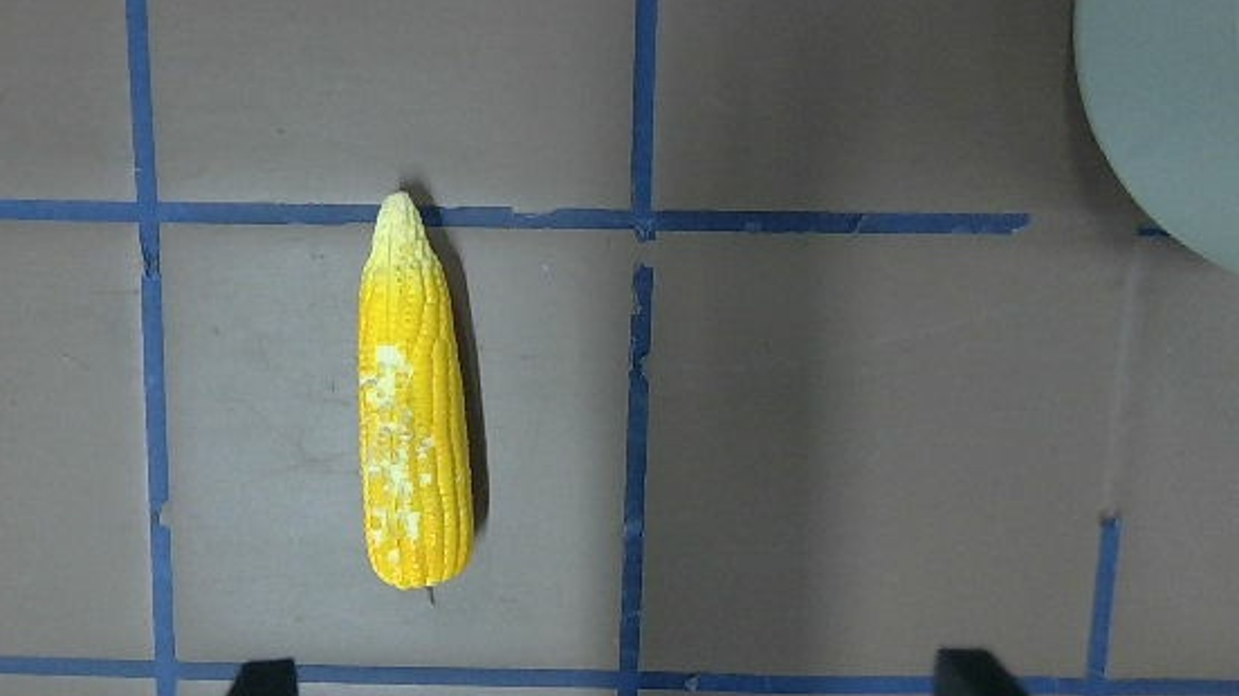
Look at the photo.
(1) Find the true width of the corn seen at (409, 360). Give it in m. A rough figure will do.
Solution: 0.05m
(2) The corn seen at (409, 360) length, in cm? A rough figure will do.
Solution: 18cm
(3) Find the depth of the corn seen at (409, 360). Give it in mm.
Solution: 470mm
